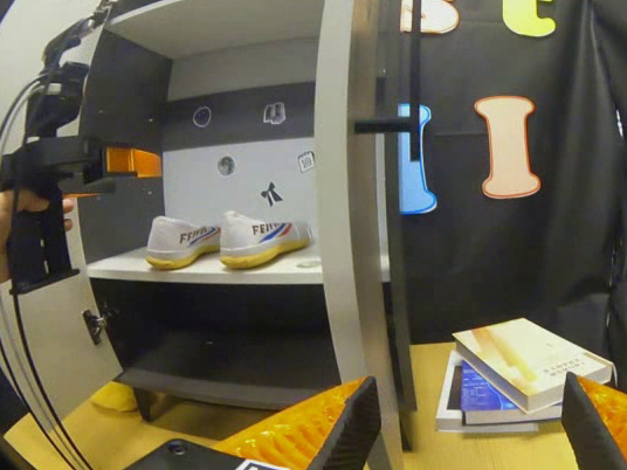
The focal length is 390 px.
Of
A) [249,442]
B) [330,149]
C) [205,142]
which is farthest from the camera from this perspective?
[205,142]

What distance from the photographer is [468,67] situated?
856mm

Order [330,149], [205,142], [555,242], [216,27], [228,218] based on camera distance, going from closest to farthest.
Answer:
[330,149]
[228,218]
[216,27]
[205,142]
[555,242]

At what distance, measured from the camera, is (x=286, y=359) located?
0.62m

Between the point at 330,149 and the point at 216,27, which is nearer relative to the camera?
the point at 330,149

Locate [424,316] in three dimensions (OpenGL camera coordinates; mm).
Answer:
(293, -250, -992)

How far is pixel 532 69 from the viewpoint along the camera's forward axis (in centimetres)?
82.4

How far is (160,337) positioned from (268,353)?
0.25 meters

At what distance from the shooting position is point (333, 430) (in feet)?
0.35

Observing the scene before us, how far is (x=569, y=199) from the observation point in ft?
2.86

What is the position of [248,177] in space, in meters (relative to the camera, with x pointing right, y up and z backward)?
(-0.127, 0.121, -0.715)

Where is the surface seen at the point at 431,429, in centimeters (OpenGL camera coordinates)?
(18.8, -41.0, -60.7)

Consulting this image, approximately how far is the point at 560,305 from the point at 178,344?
1015mm

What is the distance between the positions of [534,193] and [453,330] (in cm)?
48.6

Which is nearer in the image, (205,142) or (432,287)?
(205,142)

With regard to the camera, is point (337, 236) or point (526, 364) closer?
point (337, 236)

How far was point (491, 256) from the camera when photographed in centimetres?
92.2

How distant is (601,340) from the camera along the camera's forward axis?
89.8 cm

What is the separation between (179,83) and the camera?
0.72m

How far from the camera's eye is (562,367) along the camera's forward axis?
0.54 m

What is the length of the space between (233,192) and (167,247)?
25.4 centimetres

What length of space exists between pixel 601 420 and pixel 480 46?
1.05 metres

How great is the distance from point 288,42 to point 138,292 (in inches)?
23.02
